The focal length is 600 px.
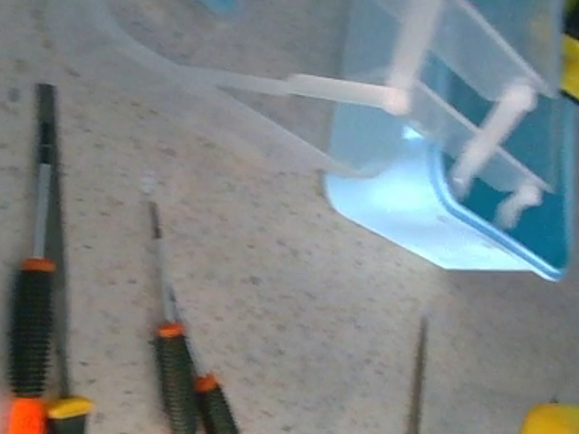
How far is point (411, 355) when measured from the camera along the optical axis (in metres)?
0.373

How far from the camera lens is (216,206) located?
271mm

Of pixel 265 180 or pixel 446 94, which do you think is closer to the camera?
pixel 446 94

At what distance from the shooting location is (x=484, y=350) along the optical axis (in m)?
0.440

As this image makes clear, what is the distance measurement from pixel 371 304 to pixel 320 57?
5.57 inches

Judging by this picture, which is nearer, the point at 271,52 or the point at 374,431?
the point at 271,52

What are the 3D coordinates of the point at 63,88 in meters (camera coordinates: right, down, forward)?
(-0.087, -0.050, 0.220)

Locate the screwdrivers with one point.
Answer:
[35, 402]

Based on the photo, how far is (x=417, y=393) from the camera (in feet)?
1.224

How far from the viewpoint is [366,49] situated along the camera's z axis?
348mm

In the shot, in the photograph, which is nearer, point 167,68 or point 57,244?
point 57,244

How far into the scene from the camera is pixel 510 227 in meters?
0.332

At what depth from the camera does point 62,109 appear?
0.717 feet

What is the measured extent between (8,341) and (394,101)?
158 millimetres

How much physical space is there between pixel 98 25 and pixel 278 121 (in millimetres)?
105

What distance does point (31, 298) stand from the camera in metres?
0.194

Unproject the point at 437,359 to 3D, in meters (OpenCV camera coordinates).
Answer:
(0.092, 0.090, 0.394)

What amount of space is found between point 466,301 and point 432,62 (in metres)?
0.233
